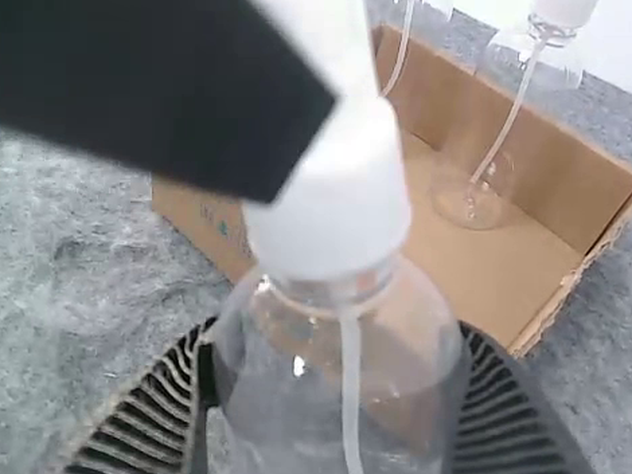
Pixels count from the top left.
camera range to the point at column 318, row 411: 9.9 cm
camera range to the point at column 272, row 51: 6.2 cm
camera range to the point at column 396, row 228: 8.7 cm
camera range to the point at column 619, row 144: 38.0 cm
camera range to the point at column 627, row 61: 41.7 cm
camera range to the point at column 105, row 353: 22.7 cm
